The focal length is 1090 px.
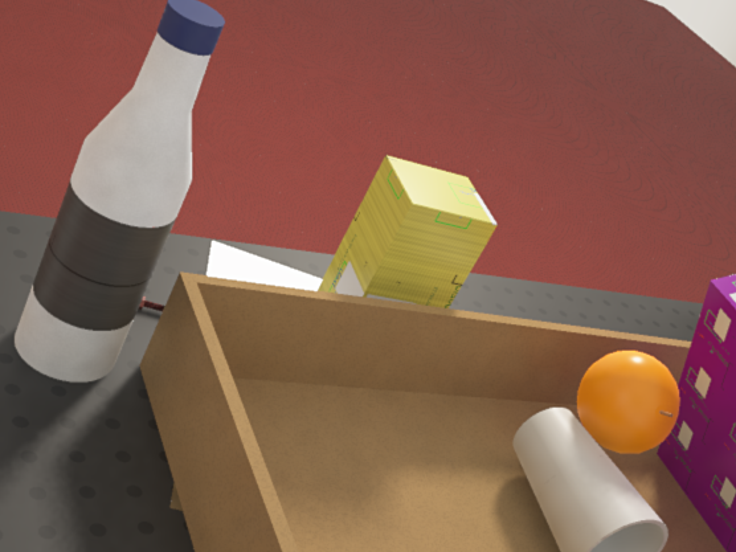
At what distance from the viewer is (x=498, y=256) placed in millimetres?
2754

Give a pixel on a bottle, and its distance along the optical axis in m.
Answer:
(119,207), 0.594 m

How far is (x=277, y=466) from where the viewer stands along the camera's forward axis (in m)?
0.67

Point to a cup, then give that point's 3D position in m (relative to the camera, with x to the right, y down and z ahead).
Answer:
[587, 502], at (0.137, 0.142, 0.678)

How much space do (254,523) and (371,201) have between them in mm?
304

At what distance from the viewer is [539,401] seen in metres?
0.85

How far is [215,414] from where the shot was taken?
1.940ft

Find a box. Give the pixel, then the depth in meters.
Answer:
(411, 237), 0.746 meters

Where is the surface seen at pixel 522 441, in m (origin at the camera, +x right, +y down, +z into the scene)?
(0.105, 0.113, 0.738)

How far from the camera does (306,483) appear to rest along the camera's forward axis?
26.19 inches

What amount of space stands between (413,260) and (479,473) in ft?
0.50

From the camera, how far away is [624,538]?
716 millimetres

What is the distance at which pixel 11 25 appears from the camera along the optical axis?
261.9 cm

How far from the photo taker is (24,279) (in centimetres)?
71.5

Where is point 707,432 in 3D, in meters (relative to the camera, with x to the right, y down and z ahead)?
(0.250, 0.115, 0.789)
